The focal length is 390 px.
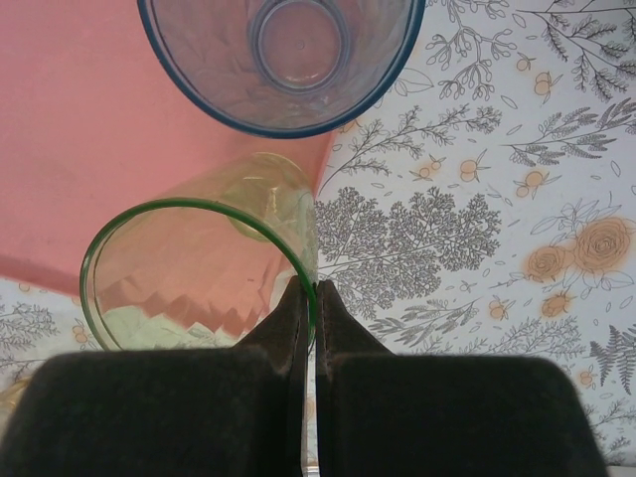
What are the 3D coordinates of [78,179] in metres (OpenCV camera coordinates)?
(-0.168, -0.040, 0.270)

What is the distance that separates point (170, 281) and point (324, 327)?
10.1 cm

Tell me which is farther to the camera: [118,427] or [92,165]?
[92,165]

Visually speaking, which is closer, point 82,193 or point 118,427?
point 118,427

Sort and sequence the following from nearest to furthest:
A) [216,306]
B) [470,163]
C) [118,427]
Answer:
[118,427] → [216,306] → [470,163]

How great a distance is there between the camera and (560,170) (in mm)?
269

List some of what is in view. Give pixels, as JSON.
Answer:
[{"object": "blue-rimmed glass", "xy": [282, 60]}, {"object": "tall green-rimmed glass", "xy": [193, 274]}]

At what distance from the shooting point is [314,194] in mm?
275

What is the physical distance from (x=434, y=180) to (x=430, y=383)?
25.4cm

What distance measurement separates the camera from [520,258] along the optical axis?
11.50 inches

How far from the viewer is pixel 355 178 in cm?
27.2

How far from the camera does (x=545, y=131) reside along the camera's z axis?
0.852 ft

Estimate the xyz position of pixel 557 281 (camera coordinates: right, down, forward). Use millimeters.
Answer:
(183, 35, 299)

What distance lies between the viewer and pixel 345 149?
265 millimetres

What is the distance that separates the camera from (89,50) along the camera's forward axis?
24.1cm

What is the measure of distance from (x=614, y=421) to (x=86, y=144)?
486mm

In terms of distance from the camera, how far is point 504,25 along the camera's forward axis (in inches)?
9.37

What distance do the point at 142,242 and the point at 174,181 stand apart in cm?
12.2
